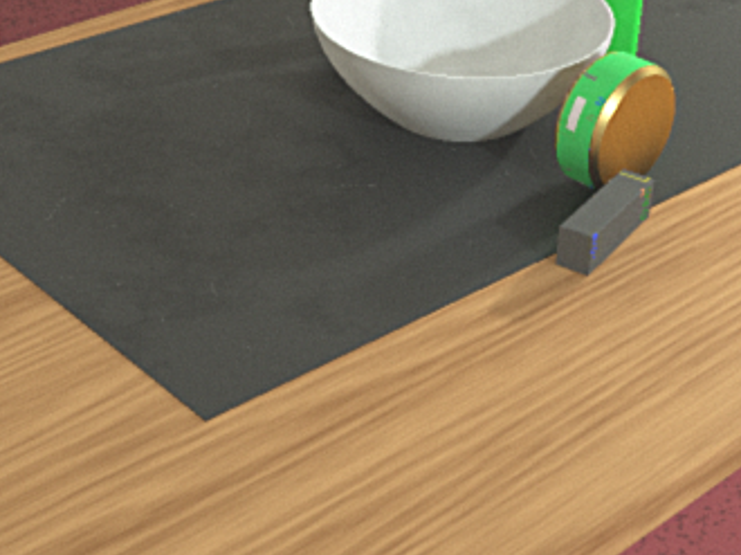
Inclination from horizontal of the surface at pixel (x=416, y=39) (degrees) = 45
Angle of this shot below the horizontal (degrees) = 33
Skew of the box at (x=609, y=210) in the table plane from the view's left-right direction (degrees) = 56
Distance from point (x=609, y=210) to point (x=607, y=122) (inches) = 2.2
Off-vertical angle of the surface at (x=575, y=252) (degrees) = 0
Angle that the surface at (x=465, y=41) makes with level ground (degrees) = 45
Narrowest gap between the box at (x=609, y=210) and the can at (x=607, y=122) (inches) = 0.2
